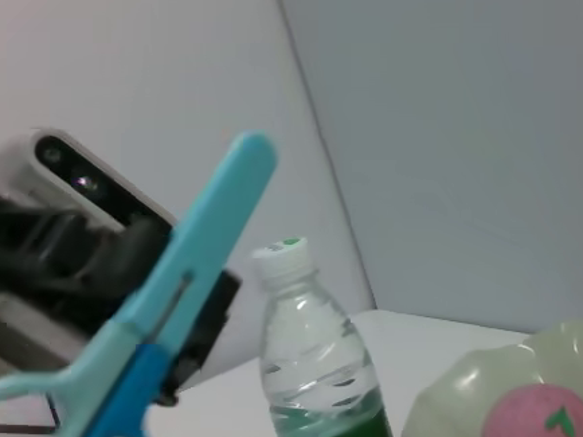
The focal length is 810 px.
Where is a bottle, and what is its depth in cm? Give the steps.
Pixel: (321, 389)
Edges: (268, 400), (374, 370)
Size in pixels = sqrt((374 - 268)^2 + (400 - 370)^2) = 110 px
Real size ≈ 5.8 cm
Distance = focal length * real size / size in pixels = 810 * 5.8 / 110 = 42.7 cm
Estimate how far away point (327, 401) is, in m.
0.42
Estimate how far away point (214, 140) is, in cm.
87.8
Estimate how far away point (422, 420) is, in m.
0.48
